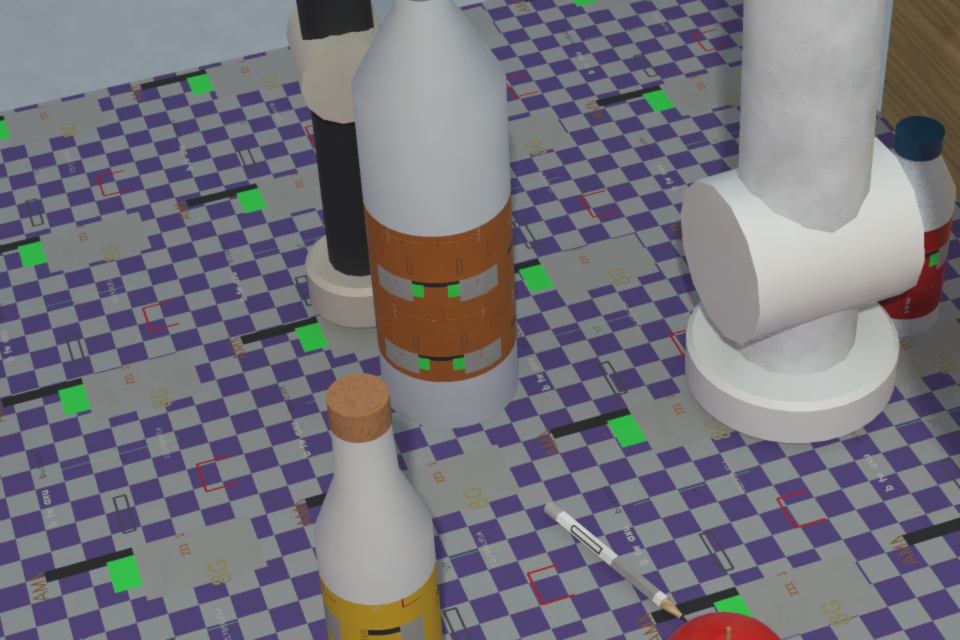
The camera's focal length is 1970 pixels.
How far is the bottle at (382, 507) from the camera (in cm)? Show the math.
Real span ~ 5.2 cm
Edges: (319, 513), (424, 504)
Span in pixels = sqrt((424 - 319)**2 + (513 - 504)**2) = 105 px
Depth = focal length * real span / span in pixels = 1970 * 5.2 / 105 = 97.6 cm
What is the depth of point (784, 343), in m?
1.19
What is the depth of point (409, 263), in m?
1.15
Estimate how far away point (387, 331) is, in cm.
120.5
